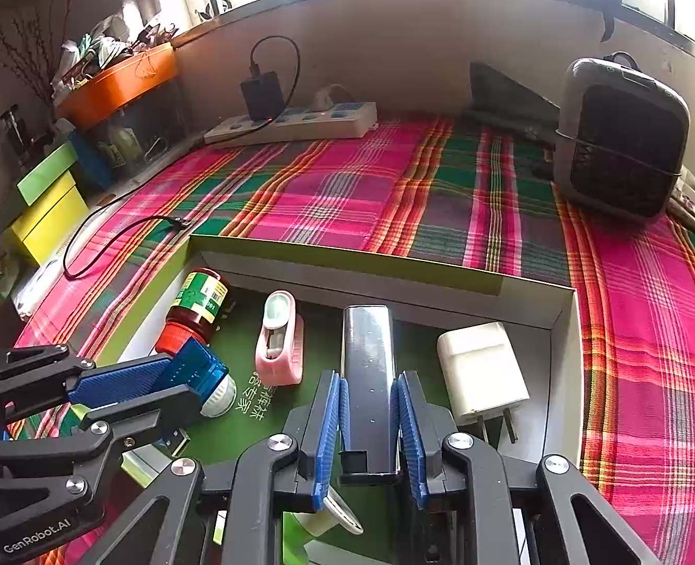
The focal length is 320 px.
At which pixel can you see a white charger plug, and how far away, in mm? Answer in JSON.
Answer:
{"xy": [482, 371], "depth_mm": 122}

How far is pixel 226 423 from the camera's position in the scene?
0.145 metres

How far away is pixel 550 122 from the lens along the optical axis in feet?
0.923

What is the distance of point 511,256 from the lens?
0.633 feet

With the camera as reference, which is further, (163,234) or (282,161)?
(282,161)

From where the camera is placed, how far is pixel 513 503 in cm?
5.8

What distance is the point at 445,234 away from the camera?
0.708 ft

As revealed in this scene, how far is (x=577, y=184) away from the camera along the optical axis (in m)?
0.204

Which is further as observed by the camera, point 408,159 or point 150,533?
point 408,159

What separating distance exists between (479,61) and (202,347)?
1.399 ft

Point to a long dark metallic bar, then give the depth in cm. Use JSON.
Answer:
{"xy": [369, 363], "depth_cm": 12.3}

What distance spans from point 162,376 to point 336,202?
190 mm

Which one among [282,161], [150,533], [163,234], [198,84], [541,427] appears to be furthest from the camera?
[198,84]

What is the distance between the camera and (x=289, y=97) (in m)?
0.430

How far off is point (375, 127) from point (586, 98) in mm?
261

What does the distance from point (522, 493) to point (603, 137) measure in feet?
0.811

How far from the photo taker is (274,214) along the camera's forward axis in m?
0.266

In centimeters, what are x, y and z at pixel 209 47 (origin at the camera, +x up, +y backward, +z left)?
(42.1, -41.5, 25.1)

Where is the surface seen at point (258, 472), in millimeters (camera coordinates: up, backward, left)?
(-45, -65, 22)
